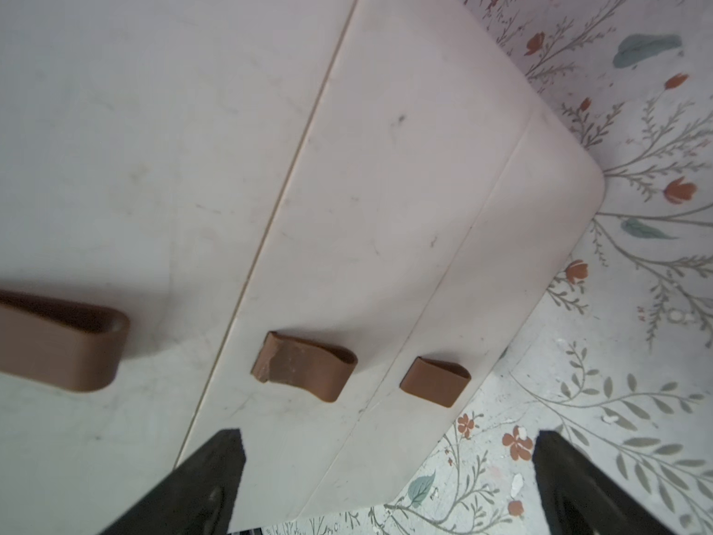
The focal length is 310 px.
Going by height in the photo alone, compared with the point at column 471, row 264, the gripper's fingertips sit lower.
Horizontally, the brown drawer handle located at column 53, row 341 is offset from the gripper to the left.
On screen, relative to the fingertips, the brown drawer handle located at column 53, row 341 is higher.
